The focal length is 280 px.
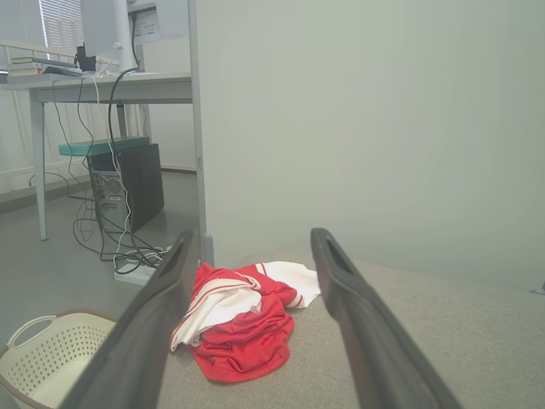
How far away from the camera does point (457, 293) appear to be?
44.9 centimetres

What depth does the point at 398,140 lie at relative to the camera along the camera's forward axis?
2.359 feet

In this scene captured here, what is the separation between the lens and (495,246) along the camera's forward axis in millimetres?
703

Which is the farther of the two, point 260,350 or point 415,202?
point 415,202

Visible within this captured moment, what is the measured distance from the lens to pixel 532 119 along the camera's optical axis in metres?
0.617

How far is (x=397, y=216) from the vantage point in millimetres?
766

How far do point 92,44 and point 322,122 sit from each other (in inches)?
40.58

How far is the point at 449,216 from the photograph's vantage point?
72.2 cm

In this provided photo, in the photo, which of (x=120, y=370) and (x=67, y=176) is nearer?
(x=120, y=370)

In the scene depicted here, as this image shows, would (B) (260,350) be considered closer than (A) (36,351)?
Yes

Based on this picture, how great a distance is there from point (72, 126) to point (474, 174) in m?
2.782

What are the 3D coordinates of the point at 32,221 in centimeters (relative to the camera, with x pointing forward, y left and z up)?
(179.5, 165.2, -11.7)

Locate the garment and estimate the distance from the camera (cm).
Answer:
(240, 321), 31.6 cm

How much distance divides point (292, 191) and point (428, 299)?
0.495 m

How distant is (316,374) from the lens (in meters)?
0.291

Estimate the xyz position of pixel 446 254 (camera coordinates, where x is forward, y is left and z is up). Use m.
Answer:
(0.747, -0.461, -0.133)

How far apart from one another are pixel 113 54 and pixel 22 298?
3.430 ft

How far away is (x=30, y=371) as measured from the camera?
2.094 ft
